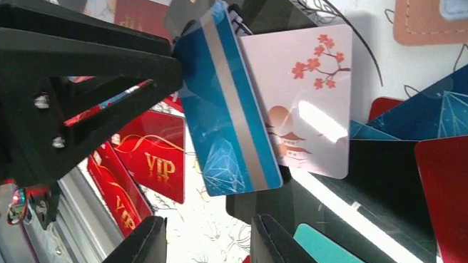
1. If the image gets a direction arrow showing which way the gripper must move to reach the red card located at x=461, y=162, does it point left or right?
right
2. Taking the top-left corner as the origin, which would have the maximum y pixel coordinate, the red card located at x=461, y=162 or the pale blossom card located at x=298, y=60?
the red card
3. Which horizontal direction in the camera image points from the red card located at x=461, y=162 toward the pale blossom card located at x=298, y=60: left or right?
left
